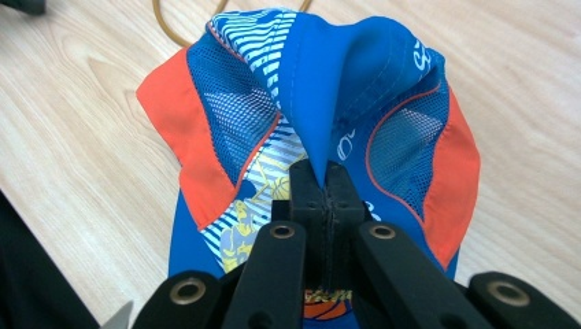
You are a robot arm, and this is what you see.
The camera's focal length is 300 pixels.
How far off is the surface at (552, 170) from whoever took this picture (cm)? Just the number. 21.6
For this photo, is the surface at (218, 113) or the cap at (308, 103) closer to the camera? cap at (308, 103)
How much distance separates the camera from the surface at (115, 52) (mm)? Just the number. 279
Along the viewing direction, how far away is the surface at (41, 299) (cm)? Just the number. 22.2
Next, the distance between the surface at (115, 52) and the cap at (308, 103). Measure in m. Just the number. 0.264
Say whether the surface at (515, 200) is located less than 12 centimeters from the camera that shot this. no
